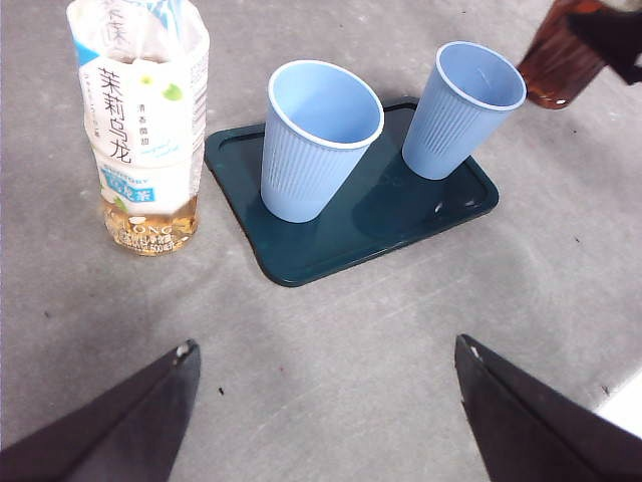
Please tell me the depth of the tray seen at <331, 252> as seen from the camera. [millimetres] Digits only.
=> 377
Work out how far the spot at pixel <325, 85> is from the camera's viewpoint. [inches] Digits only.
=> 13.5
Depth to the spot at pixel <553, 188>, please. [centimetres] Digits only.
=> 51.7
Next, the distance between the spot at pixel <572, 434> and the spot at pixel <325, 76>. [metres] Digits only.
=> 0.308
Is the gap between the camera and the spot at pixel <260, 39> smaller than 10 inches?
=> No
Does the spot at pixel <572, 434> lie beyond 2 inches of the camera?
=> Yes
